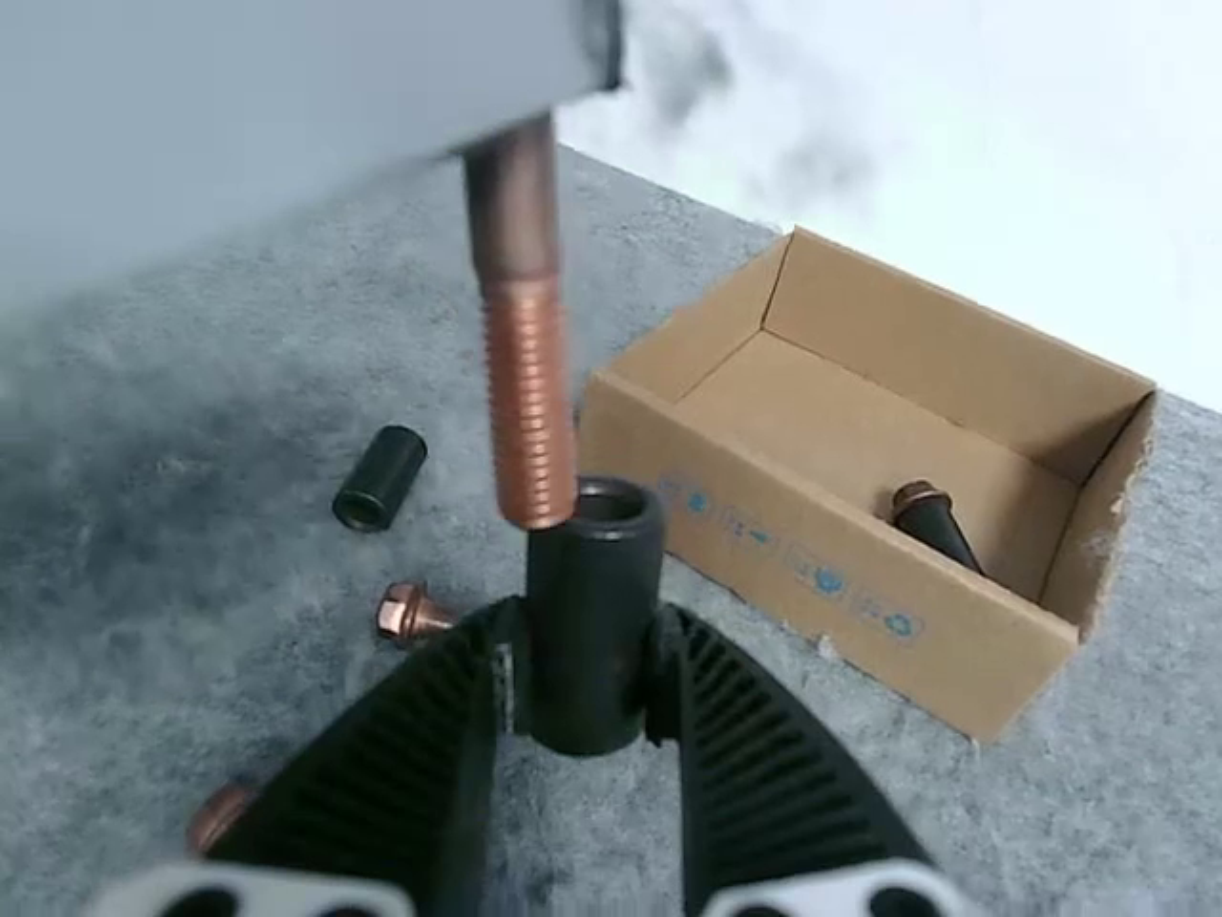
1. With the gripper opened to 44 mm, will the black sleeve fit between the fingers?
yes
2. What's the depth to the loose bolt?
about 229 mm
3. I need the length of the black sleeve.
about 41 mm
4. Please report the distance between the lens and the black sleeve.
about 116 mm
